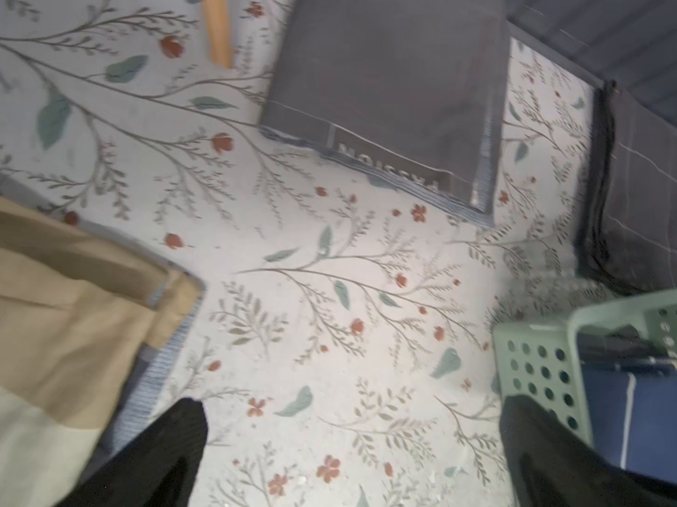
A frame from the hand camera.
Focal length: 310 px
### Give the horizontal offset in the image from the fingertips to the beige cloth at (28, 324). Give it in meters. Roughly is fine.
0.16m to the left

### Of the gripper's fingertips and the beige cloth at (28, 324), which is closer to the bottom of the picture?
the gripper's fingertips

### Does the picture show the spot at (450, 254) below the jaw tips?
no

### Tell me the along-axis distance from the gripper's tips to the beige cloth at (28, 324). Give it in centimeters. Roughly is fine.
6cm

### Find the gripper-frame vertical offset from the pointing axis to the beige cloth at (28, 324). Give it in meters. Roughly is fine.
0.02m down

